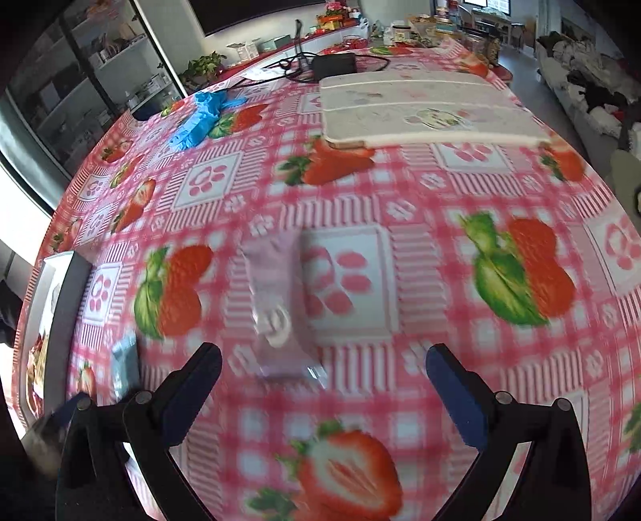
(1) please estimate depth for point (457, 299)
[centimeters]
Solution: Approximately 12.0 cm.
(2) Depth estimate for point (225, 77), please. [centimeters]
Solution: Roughly 134.4 cm from the viewpoint.
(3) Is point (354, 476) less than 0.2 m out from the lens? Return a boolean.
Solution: true
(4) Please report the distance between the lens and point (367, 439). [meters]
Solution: Looks like 0.100 m.
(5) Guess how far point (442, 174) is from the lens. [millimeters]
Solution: That's 161 mm.
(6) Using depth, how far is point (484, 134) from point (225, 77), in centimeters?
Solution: Close to 203.3 cm.
